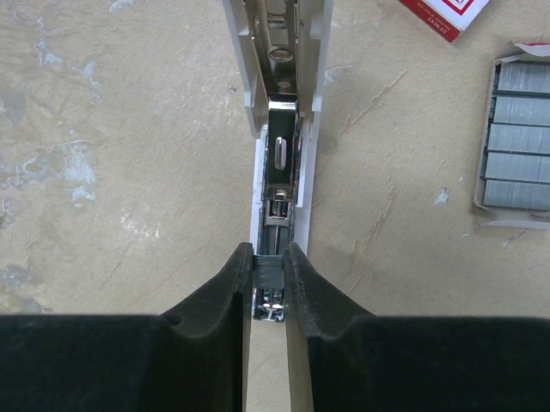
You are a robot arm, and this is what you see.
foreground pick, the spot at (430, 304) vs the spot at (264, 57): spot at (264, 57)
the spot at (451, 279) z-depth (inches): 7.5
dist the spot at (264, 57) to the spot at (117, 138) (inches): 4.4
the spot at (42, 79) depth (from camera) (inches): 7.9
real distance the spot at (42, 79) to the spot at (148, 103) (inches): 2.4
the spot at (117, 138) camera range (inches): 7.8
